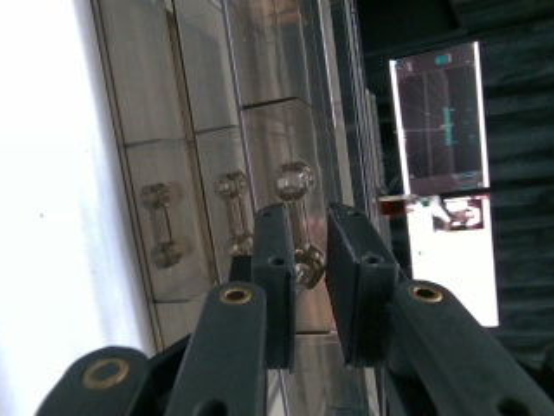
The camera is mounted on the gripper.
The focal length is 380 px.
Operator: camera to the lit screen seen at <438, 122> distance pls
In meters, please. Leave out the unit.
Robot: 1.57
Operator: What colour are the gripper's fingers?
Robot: The gripper's fingers are black.
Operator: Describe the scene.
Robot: A black two-fingered gripper is reaching toward a stack of clear plastic drawers with clear, knobbed handles. A bright white surface fills the left side. On the right, a lit screen appears sideways against a dark, ridged background.
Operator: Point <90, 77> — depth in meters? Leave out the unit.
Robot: 0.15
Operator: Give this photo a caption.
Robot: A robot gripper closes in on the handle of a clear plastic drawer.
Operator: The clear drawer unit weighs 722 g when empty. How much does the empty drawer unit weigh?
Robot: The empty drawer unit weighs 722 g.
